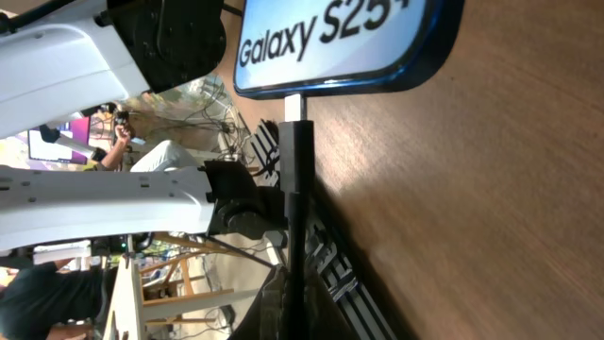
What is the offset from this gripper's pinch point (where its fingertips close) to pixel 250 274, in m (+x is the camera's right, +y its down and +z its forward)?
(-0.366, 0.755, 2.206)

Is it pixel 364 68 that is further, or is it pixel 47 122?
pixel 47 122

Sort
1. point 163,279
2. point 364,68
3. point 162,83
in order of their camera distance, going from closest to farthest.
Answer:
point 364,68, point 162,83, point 163,279

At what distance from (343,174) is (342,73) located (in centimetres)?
36.3

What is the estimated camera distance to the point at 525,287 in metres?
0.245

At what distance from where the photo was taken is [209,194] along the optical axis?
334 millimetres

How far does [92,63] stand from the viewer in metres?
0.201

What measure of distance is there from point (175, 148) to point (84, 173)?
4.896 ft

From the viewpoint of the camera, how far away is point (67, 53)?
0.192m

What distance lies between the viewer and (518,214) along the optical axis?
9.93 inches

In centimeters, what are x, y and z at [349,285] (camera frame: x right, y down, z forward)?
(5.9, 13.6, 35.8)

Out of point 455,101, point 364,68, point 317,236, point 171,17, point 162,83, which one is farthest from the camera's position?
point 317,236

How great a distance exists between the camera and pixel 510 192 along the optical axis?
0.848 ft

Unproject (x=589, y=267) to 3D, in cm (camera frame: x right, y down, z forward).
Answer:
(20.6, 7.0, 21.6)

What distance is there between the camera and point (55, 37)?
188 millimetres

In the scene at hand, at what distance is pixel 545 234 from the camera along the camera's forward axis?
0.777 feet

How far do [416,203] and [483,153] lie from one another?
8.3cm

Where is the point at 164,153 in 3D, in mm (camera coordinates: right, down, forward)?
(-732, -86, 1662)

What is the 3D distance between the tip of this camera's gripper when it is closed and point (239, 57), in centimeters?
7.5

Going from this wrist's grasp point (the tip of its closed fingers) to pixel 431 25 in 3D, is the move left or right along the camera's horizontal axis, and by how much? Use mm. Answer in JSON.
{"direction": "right", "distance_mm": 21}

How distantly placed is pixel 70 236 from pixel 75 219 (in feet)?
0.069

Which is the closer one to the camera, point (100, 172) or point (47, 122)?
point (47, 122)

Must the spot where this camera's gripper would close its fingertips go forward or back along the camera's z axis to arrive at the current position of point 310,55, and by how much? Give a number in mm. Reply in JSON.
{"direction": "back", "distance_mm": 24}

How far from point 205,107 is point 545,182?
9.071 feet

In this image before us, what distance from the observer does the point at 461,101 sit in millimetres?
299

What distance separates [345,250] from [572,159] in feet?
0.791
